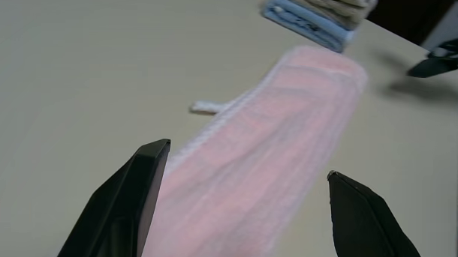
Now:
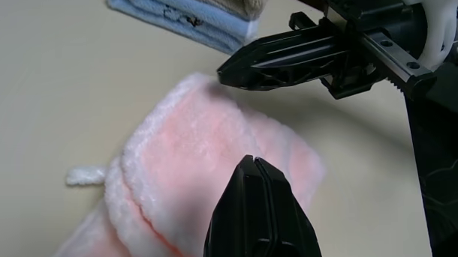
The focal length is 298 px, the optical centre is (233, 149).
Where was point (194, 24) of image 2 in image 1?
[314, 29]
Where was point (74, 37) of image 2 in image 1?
[245, 29]
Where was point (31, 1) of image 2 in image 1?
[224, 9]
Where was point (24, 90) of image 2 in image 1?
[225, 51]
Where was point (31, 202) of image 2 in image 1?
[234, 96]
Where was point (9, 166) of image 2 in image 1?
[223, 81]
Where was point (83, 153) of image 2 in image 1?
[254, 83]
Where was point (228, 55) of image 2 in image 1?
[332, 51]
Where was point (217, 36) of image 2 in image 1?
[327, 38]
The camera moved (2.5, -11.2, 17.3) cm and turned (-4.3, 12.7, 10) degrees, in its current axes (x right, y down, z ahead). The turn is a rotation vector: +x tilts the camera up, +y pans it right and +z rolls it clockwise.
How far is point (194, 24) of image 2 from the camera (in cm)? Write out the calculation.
In image 1: (314, 29)
Lens distortion: small
Corrected for the turn = (314, 29) rotated by (4.3, -12.7, -10) degrees = (224, -1)
Disparity in x = 224 - 194 = 30 px
Pixels from centre = 224 - 233 = -9 px
Depth = (focal length * move right - pixels from centre * move ahead) / disparity = (298 * 2.5 - (-9) * 17.3) / 30 = (745 - (-155.7)) / 30 = 900.7 / 30 = 30.0 cm
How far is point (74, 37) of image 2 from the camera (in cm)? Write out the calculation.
In image 1: (245, 29)
Lens distortion: small
Corrected for the turn = (245, 29) rotated by (4.3, -12.7, -10) degrees = (153, 5)
Disparity in x = 153 - 74 = 79 px
Pixels from centre = 153 - 233 = -80 px
Depth = (focal length * move right - pixels from centre * move ahead) / disparity = (298 * 2.5 - (-80) * 17.3) / 79 = (745 - (-1384)) / 79 = 2129 / 79 = 26.9 cm
